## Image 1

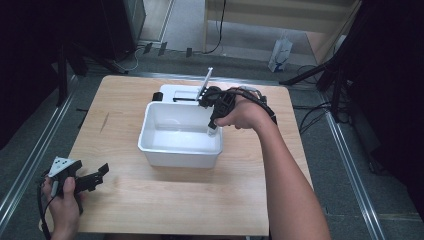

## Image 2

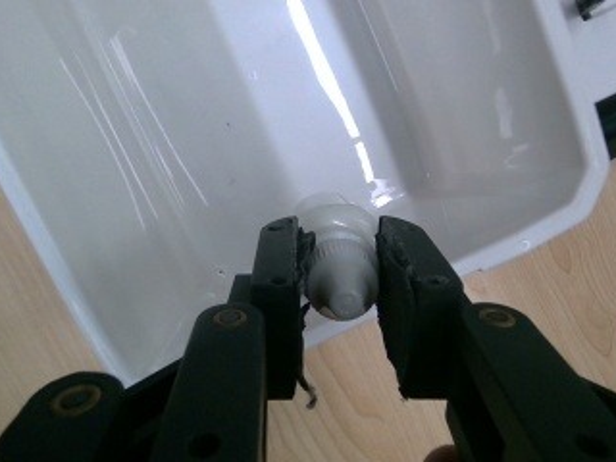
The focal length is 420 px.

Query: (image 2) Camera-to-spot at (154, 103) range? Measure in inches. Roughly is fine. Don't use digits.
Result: ten inches
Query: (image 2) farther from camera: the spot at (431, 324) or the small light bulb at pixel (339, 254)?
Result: the small light bulb at pixel (339, 254)
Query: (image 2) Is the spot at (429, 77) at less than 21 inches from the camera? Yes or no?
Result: yes
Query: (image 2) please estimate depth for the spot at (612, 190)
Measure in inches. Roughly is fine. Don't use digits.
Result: eleven inches
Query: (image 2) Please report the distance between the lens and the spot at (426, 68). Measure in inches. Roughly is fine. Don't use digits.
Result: ten inches
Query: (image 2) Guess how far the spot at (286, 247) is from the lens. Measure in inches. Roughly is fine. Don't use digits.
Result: four inches
